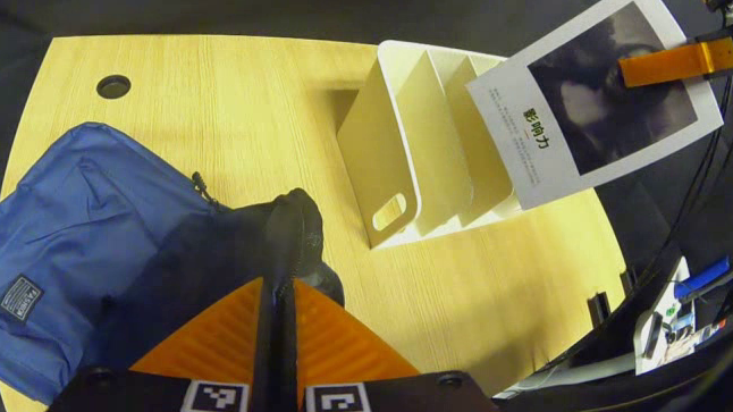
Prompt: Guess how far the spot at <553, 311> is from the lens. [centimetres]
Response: 63.4

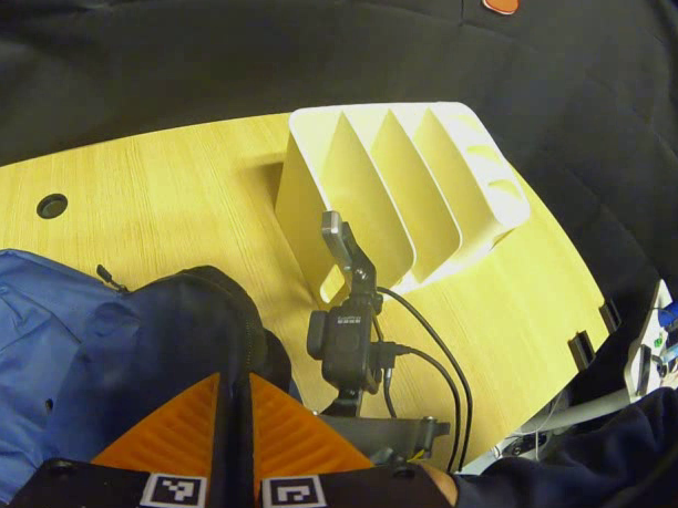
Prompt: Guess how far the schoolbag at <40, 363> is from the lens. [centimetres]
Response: 24.1

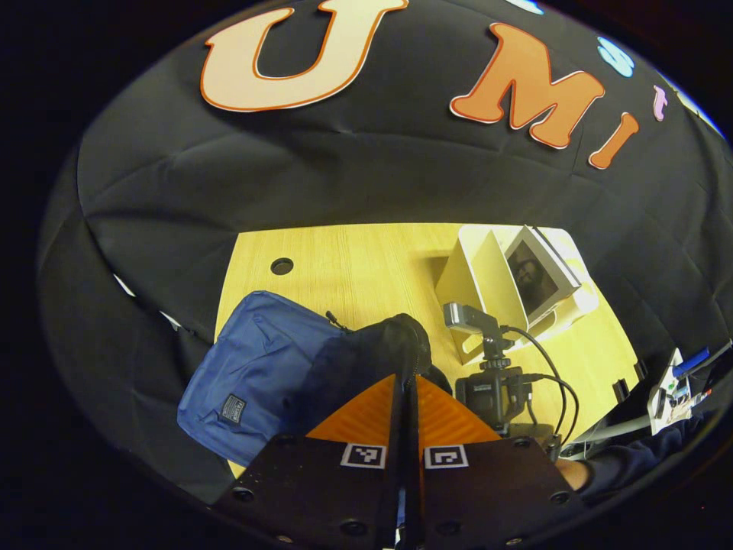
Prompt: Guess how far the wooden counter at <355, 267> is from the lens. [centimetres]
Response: 61.0

